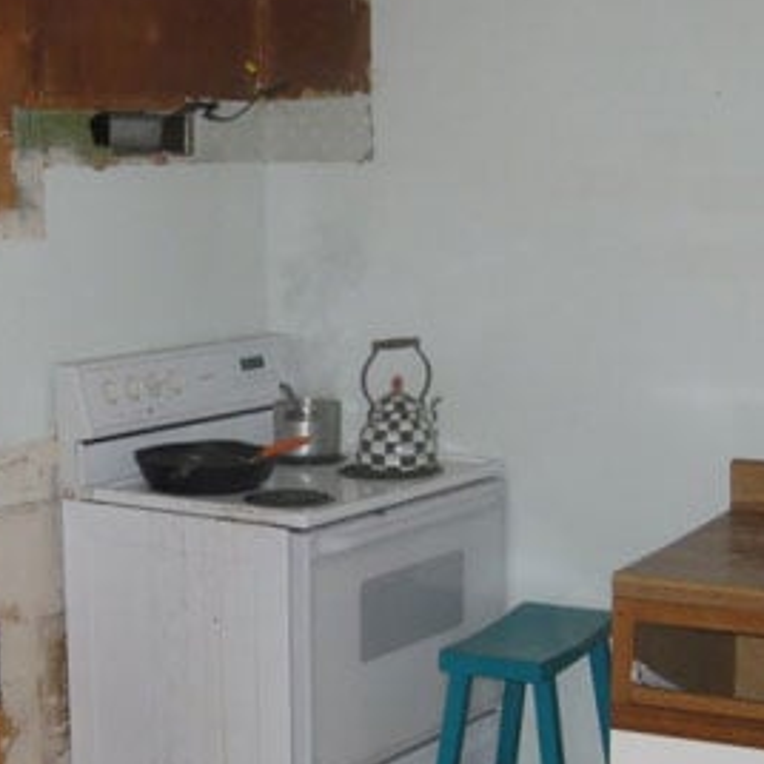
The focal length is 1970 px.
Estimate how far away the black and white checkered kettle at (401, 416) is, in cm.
445.7
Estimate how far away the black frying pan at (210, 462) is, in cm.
427.0
